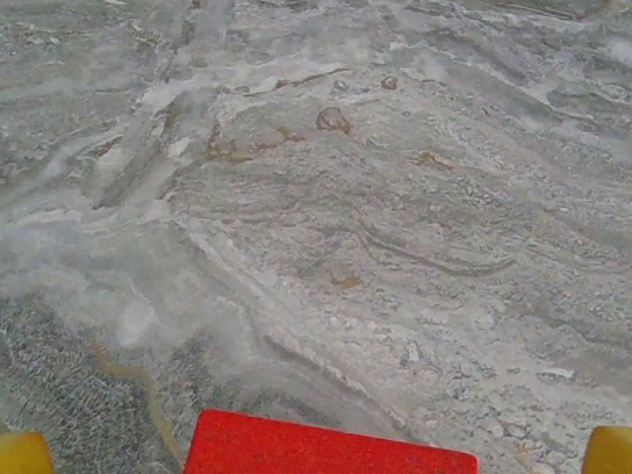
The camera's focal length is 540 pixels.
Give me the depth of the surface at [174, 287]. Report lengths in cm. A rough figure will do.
approximately 17 cm

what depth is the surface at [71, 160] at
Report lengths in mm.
approximately 202 mm

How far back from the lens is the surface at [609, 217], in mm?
approximately 187 mm

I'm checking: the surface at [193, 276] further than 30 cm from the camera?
nope

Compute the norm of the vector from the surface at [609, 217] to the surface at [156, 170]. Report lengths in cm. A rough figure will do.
approximately 16 cm

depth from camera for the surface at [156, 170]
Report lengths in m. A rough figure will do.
approximately 0.20 m

